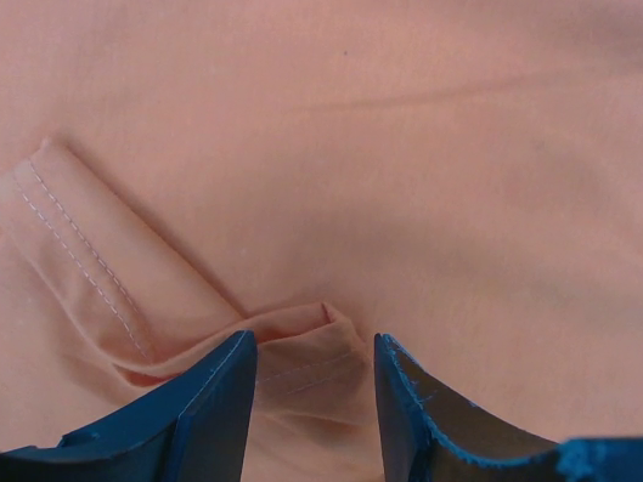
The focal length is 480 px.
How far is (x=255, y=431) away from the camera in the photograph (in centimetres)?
17.0

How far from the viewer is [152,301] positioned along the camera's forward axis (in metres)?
0.162

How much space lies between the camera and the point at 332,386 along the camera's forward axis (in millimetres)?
167

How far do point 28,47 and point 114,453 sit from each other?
151mm

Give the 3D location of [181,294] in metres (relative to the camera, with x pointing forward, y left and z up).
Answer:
(0.163, 0.048, -0.018)

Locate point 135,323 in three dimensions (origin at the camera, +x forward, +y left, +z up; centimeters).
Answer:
(16.0, 6.3, -2.8)

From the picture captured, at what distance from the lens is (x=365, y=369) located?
6.57 inches

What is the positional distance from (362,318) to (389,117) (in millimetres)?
70

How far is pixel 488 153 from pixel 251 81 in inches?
3.27

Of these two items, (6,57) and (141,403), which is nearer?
(141,403)

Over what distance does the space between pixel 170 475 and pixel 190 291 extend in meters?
0.099

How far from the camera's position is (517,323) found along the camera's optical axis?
167 millimetres

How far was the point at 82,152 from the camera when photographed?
16.3cm

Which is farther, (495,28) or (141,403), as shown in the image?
(495,28)

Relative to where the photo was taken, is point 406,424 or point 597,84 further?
point 597,84

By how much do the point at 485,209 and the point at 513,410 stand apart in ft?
0.250

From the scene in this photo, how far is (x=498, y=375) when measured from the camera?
16.9 cm

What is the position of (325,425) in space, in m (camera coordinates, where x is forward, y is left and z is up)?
(0.169, -0.001, -0.067)

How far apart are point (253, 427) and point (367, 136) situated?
0.364 feet

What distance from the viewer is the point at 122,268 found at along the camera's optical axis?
0.161m

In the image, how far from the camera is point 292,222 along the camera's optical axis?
16.4 centimetres
